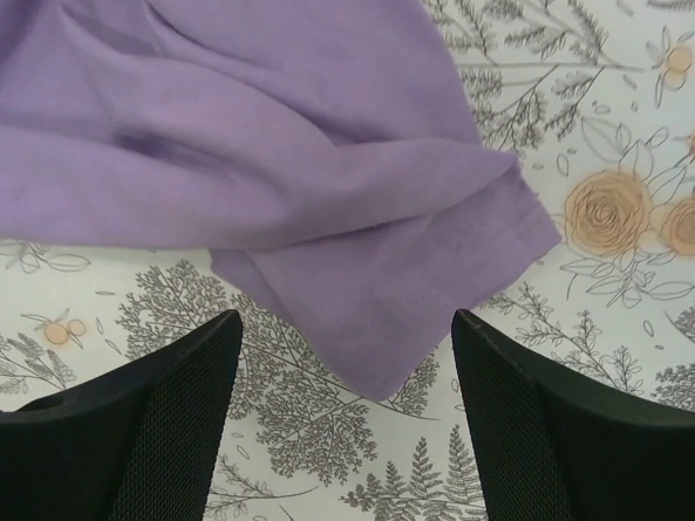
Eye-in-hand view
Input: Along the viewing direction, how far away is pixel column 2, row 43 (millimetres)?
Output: 194 mm
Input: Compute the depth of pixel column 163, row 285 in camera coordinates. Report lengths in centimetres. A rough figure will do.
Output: 22 cm
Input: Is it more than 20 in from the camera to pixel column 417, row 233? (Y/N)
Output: N
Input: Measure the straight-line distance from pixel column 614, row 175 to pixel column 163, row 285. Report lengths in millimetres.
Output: 214 mm
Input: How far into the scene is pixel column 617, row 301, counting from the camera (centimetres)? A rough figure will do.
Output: 21 cm
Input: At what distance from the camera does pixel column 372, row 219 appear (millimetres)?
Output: 185 mm
